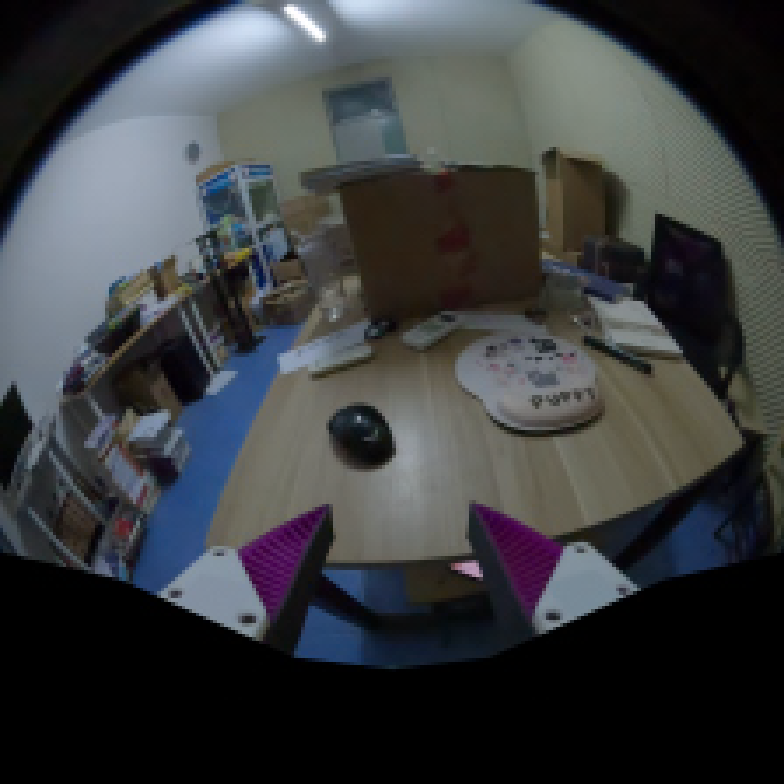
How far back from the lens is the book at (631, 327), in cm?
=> ~45.8 centimetres
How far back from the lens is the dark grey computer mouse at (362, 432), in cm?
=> ~35.6 centimetres
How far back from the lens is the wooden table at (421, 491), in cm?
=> ~31.0 centimetres
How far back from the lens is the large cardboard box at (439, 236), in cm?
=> ~54.9 centimetres
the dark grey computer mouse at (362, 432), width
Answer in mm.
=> ~59 millimetres
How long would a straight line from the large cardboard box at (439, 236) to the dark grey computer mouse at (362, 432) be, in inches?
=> ~16.7 inches
